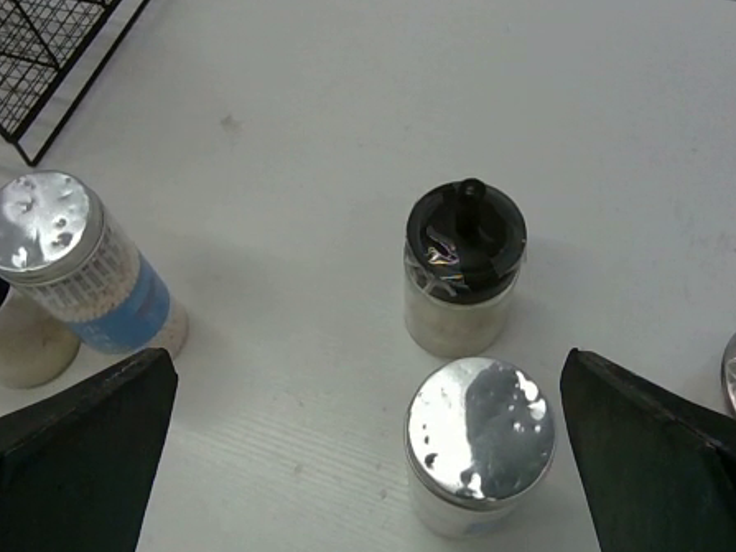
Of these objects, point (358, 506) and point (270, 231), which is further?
point (270, 231)

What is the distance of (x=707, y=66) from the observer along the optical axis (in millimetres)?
505

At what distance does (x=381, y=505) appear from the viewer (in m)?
0.38

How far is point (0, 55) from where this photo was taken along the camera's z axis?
55.1cm

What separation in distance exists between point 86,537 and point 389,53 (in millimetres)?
485

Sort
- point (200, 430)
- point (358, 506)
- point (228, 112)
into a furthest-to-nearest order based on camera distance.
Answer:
point (228, 112)
point (200, 430)
point (358, 506)

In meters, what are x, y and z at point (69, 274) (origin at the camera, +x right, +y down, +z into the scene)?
(-0.142, -0.001, 0.307)

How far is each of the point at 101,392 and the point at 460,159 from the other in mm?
399

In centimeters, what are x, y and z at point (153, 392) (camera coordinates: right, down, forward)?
(-4.5, 2.5, 13.7)

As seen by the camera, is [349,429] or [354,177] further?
[354,177]

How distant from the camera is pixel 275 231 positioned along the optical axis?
1.517 feet

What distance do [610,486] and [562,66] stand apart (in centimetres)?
45.9

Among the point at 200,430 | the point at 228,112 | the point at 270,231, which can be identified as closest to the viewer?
the point at 200,430

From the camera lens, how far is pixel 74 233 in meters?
0.30

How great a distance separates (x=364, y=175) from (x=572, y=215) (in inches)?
5.93

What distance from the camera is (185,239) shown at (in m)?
0.46

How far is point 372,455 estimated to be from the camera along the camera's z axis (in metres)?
0.39

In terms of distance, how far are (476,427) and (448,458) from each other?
0.02 m

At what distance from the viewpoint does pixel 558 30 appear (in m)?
0.53

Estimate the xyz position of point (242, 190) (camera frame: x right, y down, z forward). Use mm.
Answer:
(-93, -63, 479)

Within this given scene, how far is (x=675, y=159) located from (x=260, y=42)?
0.34m

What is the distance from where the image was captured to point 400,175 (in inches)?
18.77

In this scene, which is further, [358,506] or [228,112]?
[228,112]
